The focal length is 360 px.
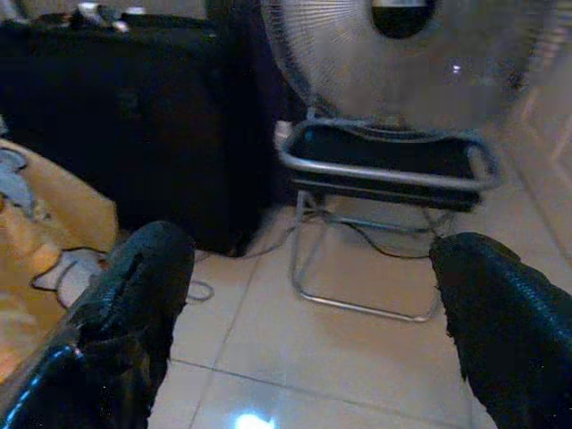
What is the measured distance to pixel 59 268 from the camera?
2.013 ft

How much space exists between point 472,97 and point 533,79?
82 mm

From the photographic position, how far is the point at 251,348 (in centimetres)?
86.1

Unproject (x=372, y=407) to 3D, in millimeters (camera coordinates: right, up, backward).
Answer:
(178, -411, -749)

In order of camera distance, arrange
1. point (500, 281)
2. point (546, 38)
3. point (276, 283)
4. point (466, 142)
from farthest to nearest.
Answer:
1. point (276, 283)
2. point (466, 142)
3. point (546, 38)
4. point (500, 281)

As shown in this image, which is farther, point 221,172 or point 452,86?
point 221,172

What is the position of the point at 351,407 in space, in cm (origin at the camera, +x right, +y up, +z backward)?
(13.6, -41.0, -75.0)

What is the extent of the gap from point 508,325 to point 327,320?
2.859ft

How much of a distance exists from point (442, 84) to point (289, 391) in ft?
2.204

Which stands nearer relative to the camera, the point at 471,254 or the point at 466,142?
the point at 471,254

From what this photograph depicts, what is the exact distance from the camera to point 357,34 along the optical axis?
550 millimetres

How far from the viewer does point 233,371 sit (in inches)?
32.38

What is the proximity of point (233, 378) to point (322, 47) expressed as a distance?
2.308ft

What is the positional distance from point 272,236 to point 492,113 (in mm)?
724

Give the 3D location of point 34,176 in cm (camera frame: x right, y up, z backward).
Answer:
(-42.8, 5.7, -61.1)

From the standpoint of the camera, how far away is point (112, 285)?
67 mm

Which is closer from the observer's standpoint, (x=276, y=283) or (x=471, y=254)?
(x=471, y=254)

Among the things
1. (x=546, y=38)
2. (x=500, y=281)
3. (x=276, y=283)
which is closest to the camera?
(x=500, y=281)

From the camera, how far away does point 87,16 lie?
0.843m

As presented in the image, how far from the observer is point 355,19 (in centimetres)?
54.1

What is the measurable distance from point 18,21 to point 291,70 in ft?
2.298

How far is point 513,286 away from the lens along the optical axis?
7.0 cm

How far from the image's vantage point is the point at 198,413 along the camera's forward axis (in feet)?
2.494
